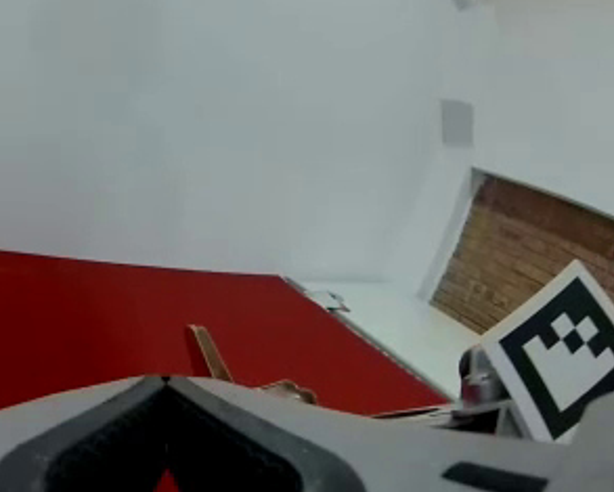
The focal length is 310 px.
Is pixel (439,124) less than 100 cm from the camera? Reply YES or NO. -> NO
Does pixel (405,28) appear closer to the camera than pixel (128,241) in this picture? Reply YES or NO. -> NO
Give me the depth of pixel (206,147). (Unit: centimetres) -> 66.3 cm
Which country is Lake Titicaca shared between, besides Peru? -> Bolivia
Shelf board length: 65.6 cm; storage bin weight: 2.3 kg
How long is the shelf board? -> The shelf board is 65.6 cm long.
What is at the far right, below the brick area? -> A black-and-white square marker
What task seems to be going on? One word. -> Manipulation
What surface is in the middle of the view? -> A flat red surface
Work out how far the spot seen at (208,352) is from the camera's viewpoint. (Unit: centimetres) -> 22.0 cm
